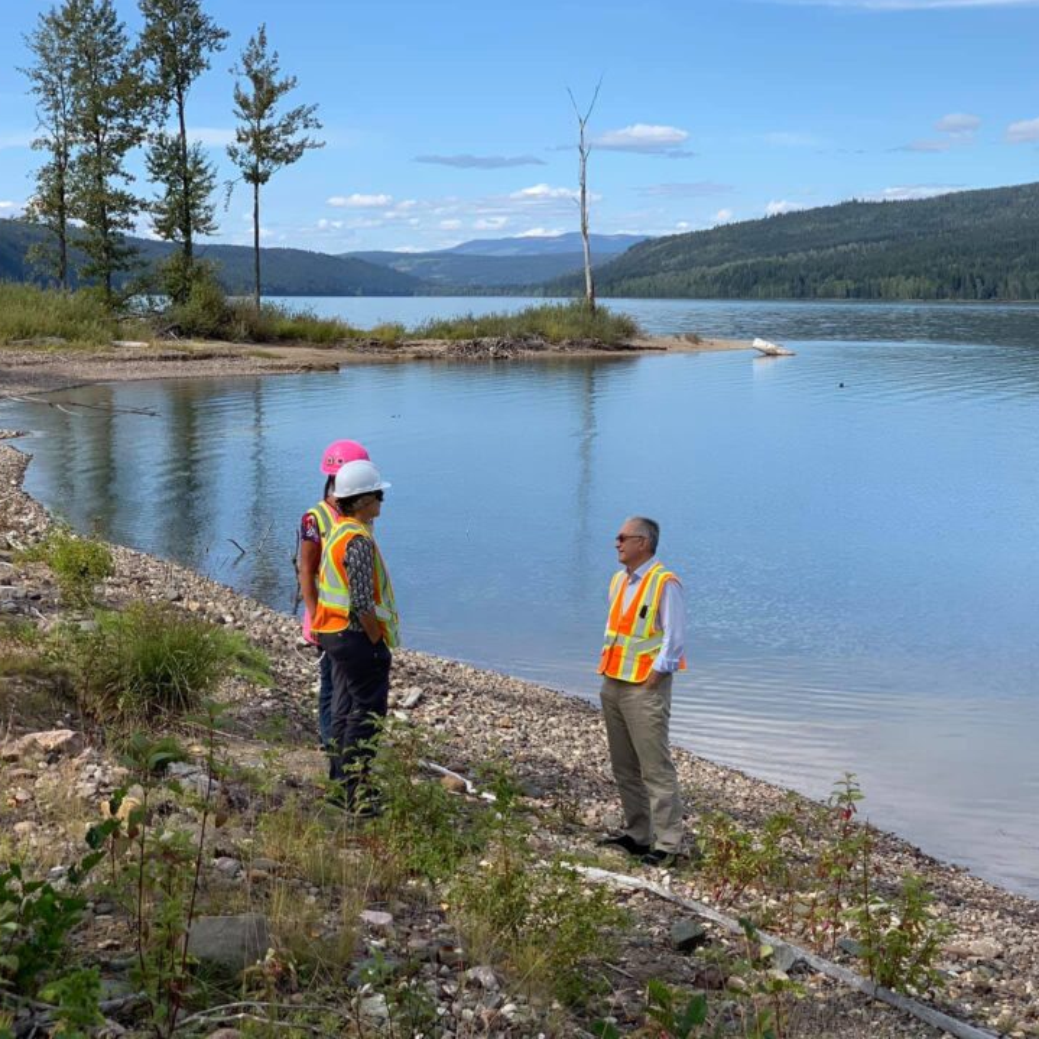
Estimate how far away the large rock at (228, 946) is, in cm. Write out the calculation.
Edges: (187, 942), (270, 942)
Physical span ≈ 26.2 cm
Span in pixels = 270 - 187 = 83 px
Focal length ≈ 1410 px
Distance = focal length * physical span / span in pixels = 1410 * 26.2 / 83 = 445.1 cm
